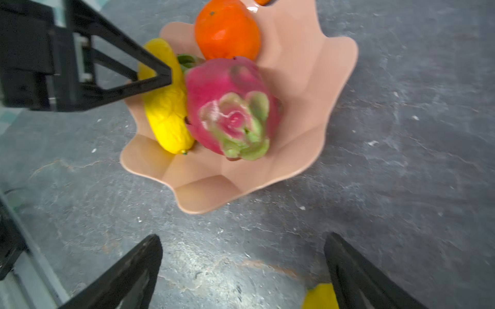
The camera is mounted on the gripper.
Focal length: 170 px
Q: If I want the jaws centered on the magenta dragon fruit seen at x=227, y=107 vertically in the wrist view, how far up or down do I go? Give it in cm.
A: Up 5.4 cm
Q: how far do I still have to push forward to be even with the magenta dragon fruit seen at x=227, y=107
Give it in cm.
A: 6.6 cm
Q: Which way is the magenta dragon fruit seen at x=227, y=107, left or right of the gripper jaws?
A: Left
